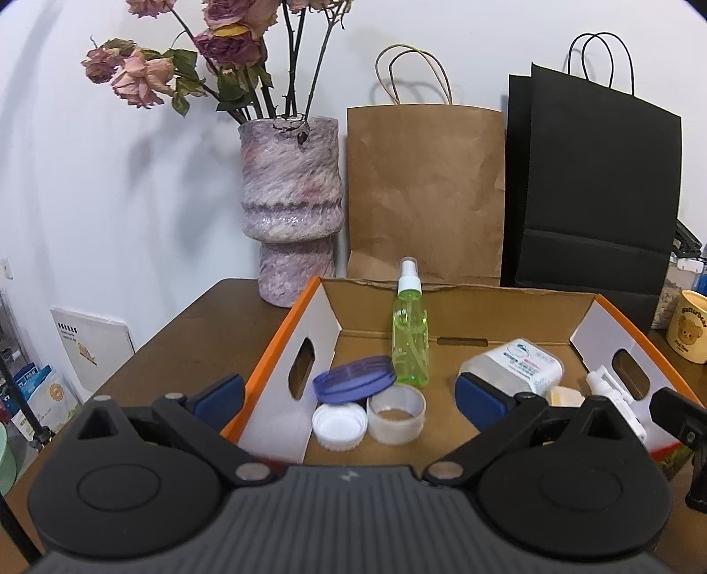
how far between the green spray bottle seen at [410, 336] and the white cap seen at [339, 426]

10.0 cm

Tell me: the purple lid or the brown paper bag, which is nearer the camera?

the purple lid

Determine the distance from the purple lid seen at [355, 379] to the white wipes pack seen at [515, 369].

12.8 cm

